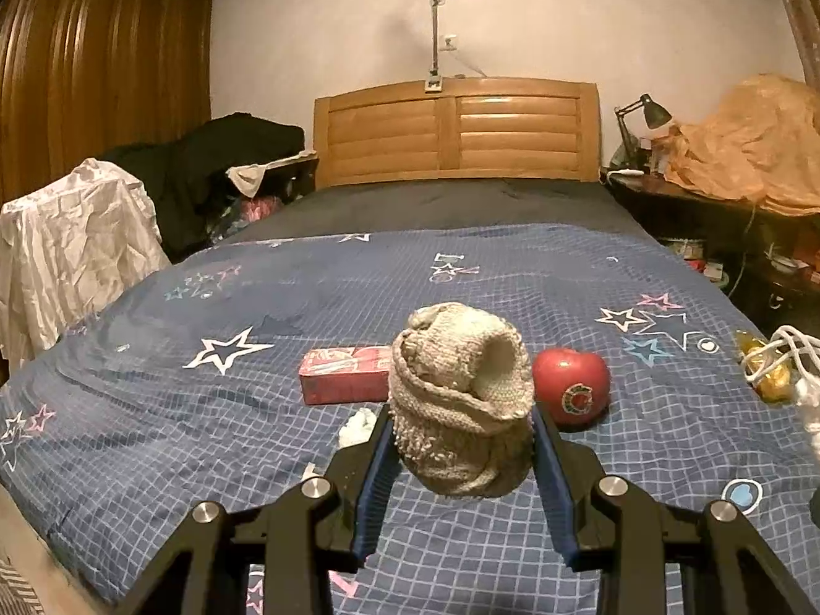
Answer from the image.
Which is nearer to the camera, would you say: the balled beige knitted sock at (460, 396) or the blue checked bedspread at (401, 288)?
The balled beige knitted sock
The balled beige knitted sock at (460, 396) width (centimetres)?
Approx. 4.2 centimetres
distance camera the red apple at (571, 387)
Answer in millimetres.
Approx. 321 millimetres
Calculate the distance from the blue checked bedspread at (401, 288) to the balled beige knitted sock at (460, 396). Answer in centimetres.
Approx. 58.0 centimetres
